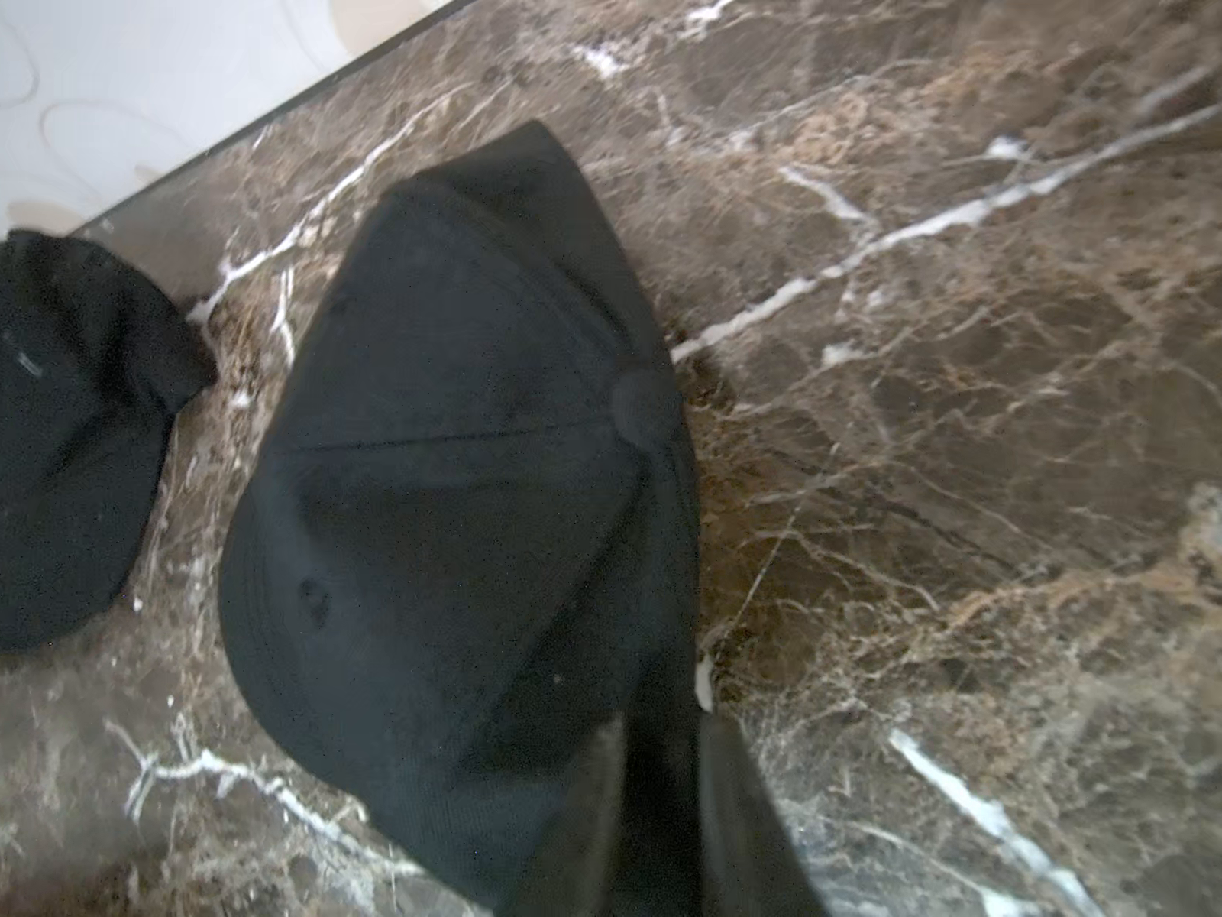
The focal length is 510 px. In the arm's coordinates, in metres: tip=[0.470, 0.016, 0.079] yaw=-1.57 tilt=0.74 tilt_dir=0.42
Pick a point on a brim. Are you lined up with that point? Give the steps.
Brim: pixel (70, 575)
Spot straight below the gripper: (738, 678)
Gap right in the picture ≈ -0.347 m
Gap up in the picture ≈ 0.025 m
Picture right, in the arm's axes = (cos(yaw), sin(yaw)) = (cos(-1.57), sin(-1.57)) = (0.001, -1.000)
Picture up, in the arm's axes = (-sin(yaw), cos(yaw)) = (1.000, 0.001)
Move = gap right × picture right + gap up × picture up = -0.347 × (0.001, -1.000) + 0.025 × (1.000, 0.001) = (0.025, 0.347) m
New position = tip + move = (0.470, 0.016) + (0.025, 0.347) = (0.495, 0.363) m
Distance to move = √(0.025² + 0.347²) = 0.348 m
Lined up (within 0.02 m)? 0.348 ≥ 0.02, so no
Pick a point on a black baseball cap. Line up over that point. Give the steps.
Black baseball cap: pixel (70, 361)
Spot straight below the gripper: (738, 678)
Gap right in the picture ≈ -0.308 m
Gap up in the picture ≈ 0.118 m
Picture right, in the arm's axes = (cos(yaw), sin(yaw)) = (cos(-1.57), sin(-1.57)) = (0.001, -1.000)
Picture up, in the arm's axes = (-sin(yaw), cos(yaw)) = (1.000, 0.001)
Move = gap right × picture right + gap up × picture up = -0.308 × (0.001, -1.000) + 0.118 × (1.000, 0.001) = (0.118, 0.308) m
New position = tip + move = (0.470, 0.016) + (0.118, 0.308) = (0.588, 0.324) m
Distance to move = √(0.118² + 0.308²) = 0.330 m
Lined up before moving (within 0.02 m)? 0.330 ≥ 0.02, so no
